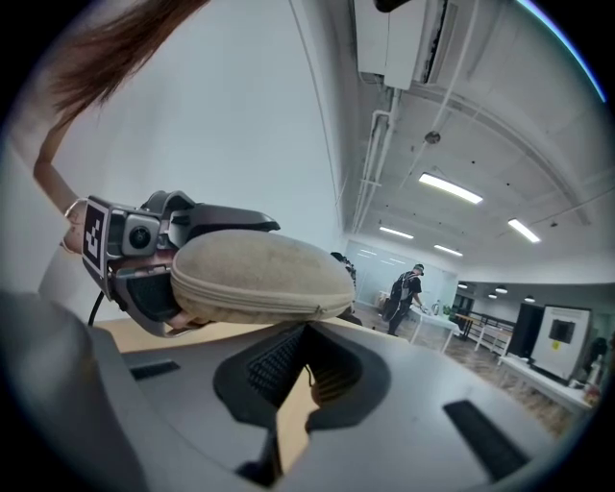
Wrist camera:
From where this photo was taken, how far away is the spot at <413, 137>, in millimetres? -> ~1826 mm
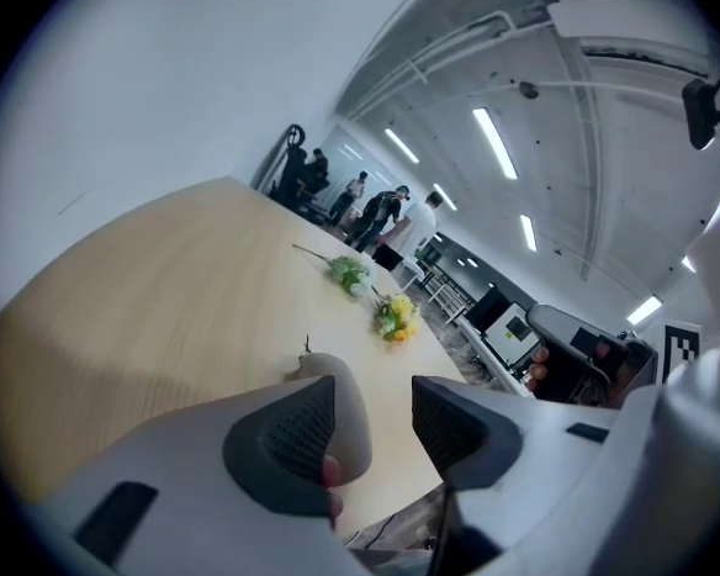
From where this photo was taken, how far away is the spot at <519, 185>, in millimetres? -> ~2787 mm
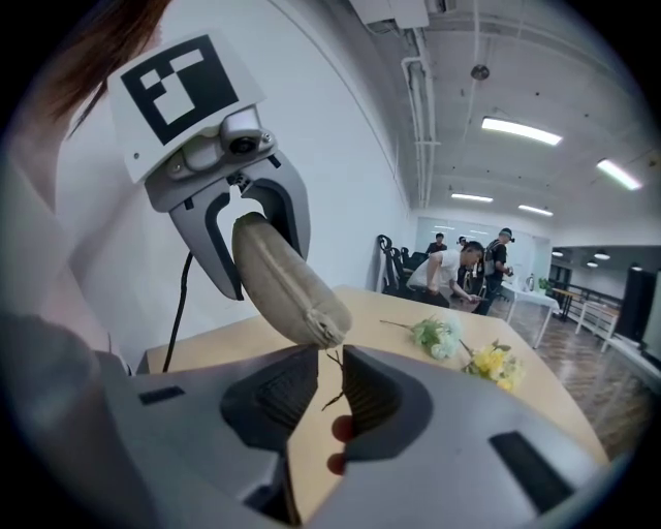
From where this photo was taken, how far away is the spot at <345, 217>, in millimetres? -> ~1011 mm
